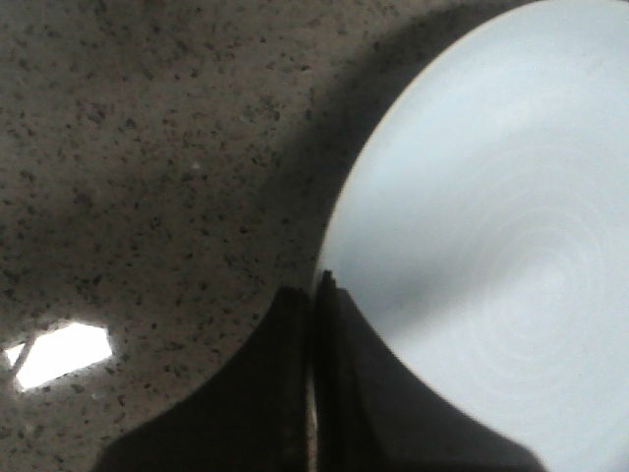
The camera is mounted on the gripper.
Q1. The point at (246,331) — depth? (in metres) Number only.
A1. 0.154

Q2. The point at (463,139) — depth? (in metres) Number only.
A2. 0.152

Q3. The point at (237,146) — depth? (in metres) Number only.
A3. 0.150

